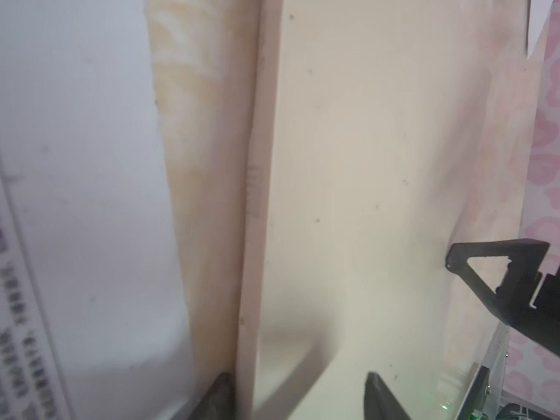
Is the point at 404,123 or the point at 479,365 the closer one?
the point at 404,123

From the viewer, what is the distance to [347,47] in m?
0.09

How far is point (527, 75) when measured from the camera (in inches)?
13.59

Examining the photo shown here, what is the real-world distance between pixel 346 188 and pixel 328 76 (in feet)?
0.11

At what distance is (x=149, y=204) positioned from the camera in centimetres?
7.2

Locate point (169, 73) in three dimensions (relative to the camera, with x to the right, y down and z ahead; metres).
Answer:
(-0.026, -0.030, 0.071)

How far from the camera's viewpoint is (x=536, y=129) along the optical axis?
469 mm

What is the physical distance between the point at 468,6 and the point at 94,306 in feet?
0.74

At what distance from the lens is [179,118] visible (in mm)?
73

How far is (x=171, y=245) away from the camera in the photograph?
77mm

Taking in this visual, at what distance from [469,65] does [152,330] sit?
0.731 ft

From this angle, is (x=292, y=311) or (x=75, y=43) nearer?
(x=75, y=43)

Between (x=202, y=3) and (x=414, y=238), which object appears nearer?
(x=202, y=3)

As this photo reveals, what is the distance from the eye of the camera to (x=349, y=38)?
90 millimetres

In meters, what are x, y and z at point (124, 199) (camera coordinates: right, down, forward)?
(-0.035, -0.002, 0.068)

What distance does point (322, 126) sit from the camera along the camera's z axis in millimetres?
88

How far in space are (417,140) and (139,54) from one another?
11.8 cm

